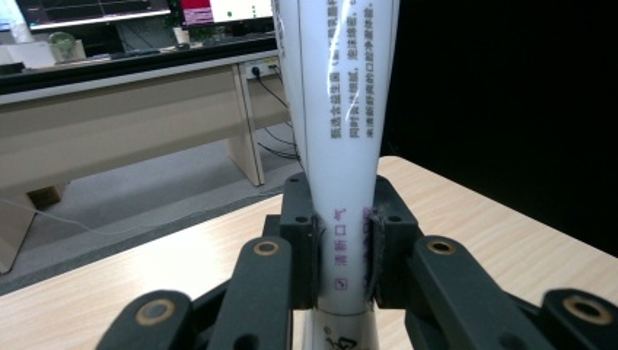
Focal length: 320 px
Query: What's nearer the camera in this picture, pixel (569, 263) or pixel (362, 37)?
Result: Pixel (362, 37)
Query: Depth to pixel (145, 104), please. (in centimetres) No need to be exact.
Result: About 138cm
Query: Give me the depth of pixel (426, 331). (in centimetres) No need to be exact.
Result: About 7cm
